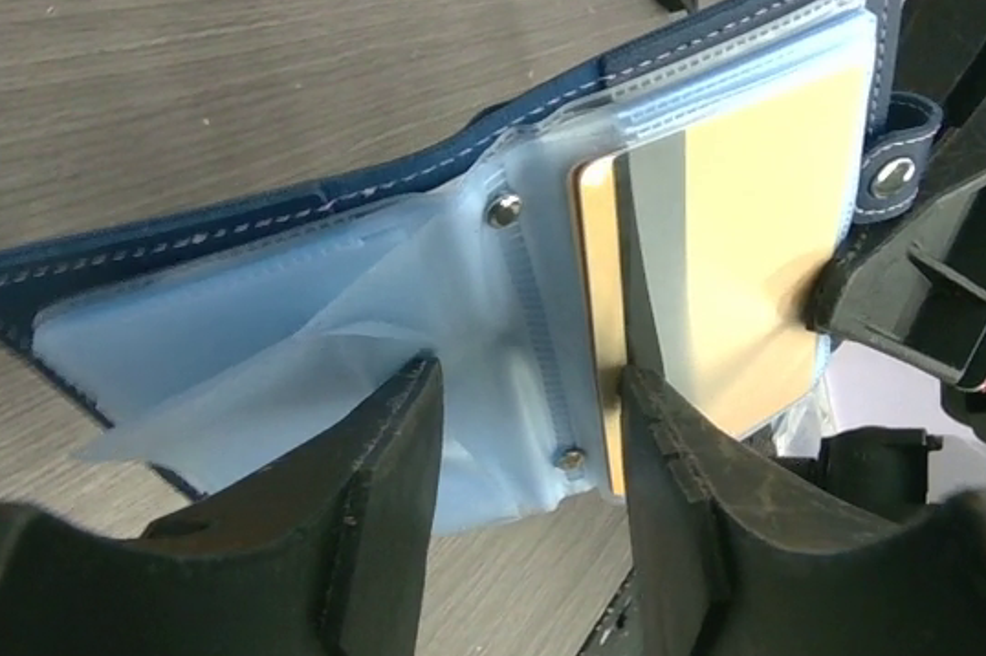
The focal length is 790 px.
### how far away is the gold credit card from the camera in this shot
About 13.4 cm.

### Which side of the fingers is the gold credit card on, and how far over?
For the gold credit card: 3.8 cm right.

